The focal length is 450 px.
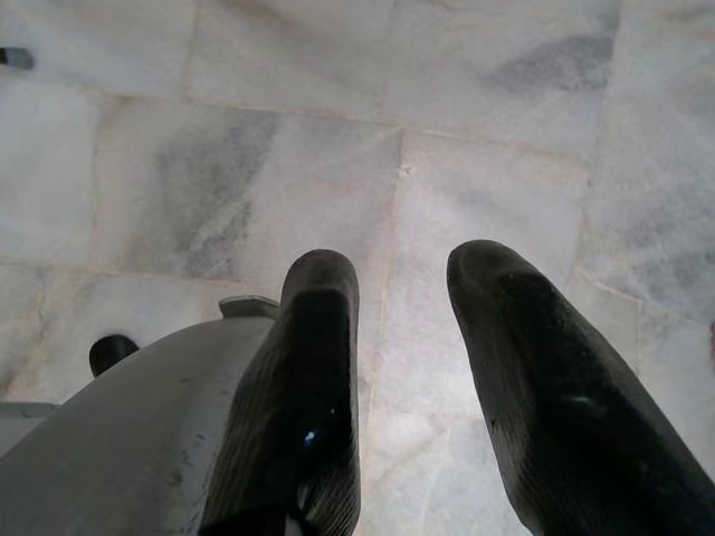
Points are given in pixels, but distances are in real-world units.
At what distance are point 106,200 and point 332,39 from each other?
0.386 m

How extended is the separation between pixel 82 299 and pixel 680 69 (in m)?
0.912

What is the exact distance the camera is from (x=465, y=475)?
0.628 metres

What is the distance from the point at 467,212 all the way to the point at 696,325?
0.367 meters

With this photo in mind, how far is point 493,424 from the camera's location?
77 mm

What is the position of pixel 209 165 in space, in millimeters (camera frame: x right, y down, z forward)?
(-204, -136, 628)

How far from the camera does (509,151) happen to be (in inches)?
25.31

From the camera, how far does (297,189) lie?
0.633 metres

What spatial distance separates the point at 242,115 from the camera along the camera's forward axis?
24.80 inches

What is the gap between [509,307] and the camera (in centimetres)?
6.9

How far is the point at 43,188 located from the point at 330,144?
40.2cm

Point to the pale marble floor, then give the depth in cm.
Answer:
(493, 145), 64.2 cm

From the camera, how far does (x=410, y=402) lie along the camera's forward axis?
63.1cm

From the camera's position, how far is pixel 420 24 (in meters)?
0.641

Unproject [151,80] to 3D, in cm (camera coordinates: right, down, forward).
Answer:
(-28.5, -25.4, 62.5)
